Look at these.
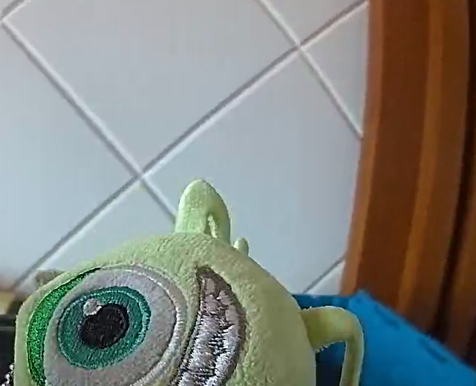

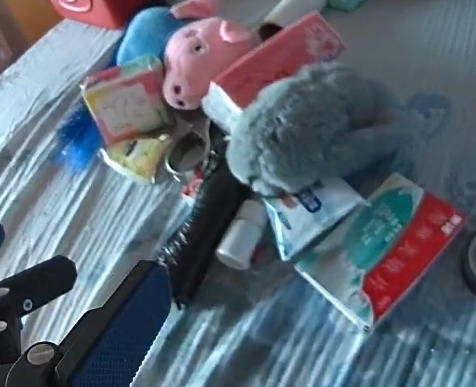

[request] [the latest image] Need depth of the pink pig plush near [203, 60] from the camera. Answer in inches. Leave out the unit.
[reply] 14.8
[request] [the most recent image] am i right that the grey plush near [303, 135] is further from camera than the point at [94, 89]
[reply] no
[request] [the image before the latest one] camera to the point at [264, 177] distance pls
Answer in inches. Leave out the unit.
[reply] 36.0
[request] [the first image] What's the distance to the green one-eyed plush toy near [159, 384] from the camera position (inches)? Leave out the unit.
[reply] 2.8
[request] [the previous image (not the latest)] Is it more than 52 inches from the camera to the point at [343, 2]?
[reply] no
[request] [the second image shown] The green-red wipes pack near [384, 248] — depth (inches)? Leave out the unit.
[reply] 10.4
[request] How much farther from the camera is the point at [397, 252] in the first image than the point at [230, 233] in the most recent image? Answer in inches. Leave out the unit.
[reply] 23.1
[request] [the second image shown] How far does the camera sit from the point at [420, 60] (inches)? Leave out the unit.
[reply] 14.9
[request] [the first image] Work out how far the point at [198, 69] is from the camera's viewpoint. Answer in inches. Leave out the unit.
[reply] 33.8
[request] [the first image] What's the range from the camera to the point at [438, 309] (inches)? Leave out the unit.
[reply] 37.0
